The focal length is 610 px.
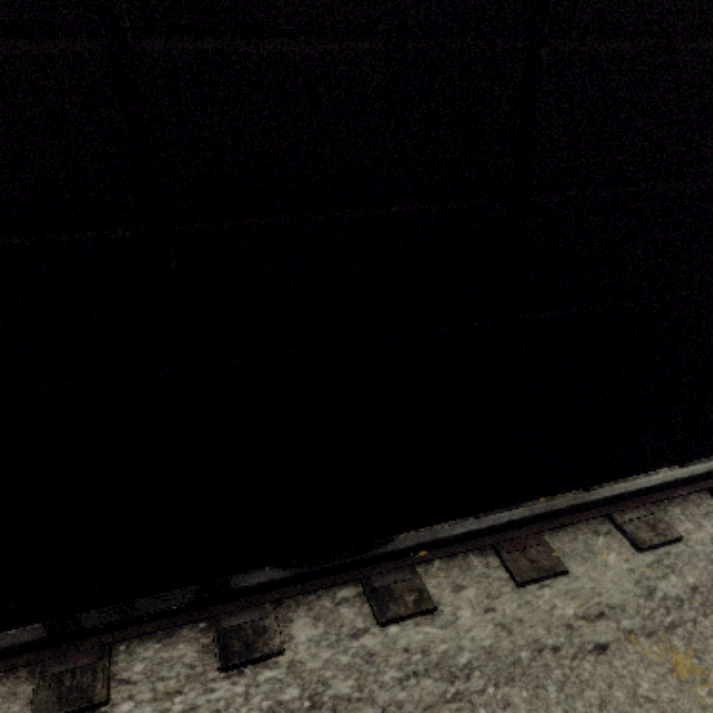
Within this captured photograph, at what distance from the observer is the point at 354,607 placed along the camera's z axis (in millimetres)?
4009

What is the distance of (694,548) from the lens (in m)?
4.36

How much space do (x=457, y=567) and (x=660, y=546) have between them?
160 centimetres

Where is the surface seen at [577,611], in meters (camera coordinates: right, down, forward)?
(1.53, 1.77, 3.94)

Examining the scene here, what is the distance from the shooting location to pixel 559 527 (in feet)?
14.9

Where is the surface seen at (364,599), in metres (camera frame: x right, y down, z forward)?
(0.06, 1.70, 4.07)

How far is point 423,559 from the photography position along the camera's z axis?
4273 mm

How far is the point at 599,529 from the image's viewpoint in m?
4.59

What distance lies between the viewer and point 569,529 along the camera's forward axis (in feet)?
15.1

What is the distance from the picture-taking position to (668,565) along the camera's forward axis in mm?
4237

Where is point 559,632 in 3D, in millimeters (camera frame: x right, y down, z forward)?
(1377, 1864, 3829)

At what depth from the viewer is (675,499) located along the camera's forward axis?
4.87 m

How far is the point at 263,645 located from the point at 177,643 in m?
0.57

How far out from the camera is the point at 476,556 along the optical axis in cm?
438

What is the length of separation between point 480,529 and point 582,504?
2.93 ft
